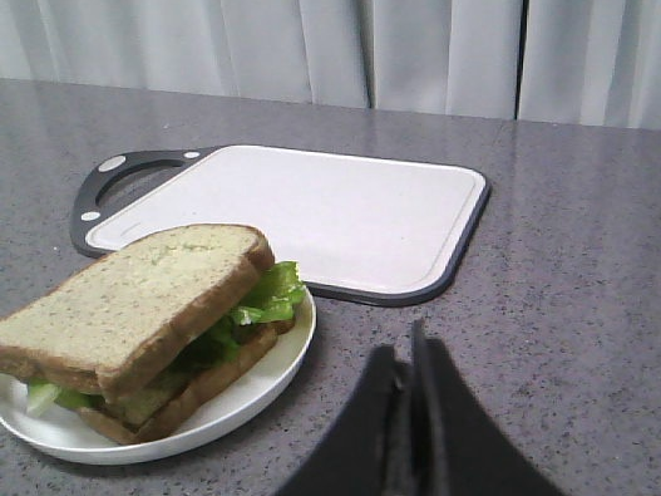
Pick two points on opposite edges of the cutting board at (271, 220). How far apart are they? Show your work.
True span ≈ 35.8 cm
Edge pixels: (75, 200), (467, 240)
Span in pixels = √((467 − 75)² + (240 − 200)²) = 394 px
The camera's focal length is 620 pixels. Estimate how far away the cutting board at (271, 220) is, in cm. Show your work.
Distance = focal length × true span / span in pixels = 620 × 35.8 / 394 = 56.3 cm
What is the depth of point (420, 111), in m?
0.820
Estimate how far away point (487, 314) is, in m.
0.419
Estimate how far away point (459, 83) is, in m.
0.782
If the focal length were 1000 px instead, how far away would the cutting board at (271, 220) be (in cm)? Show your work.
Distance = focal length × true span / span in pixels = 1000 × 35.8 / 394 = 90.9 cm
